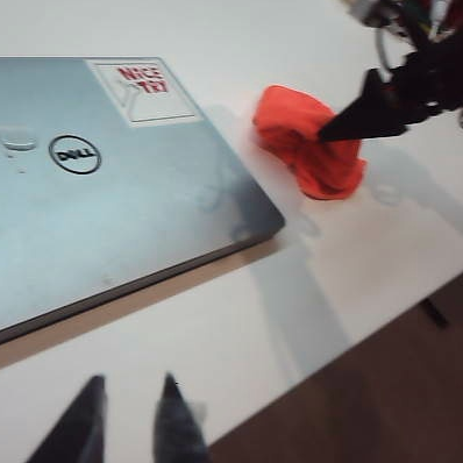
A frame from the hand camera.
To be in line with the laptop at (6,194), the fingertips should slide 4.4 inches to the left.
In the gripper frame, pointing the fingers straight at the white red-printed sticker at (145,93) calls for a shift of 1.3 inches to the left and 3.5 inches down.
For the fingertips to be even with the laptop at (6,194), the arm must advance 9.5 inches.
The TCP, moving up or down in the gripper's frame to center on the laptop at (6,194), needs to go 3.8 inches down.
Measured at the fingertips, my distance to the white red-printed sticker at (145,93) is 16.9 inches.
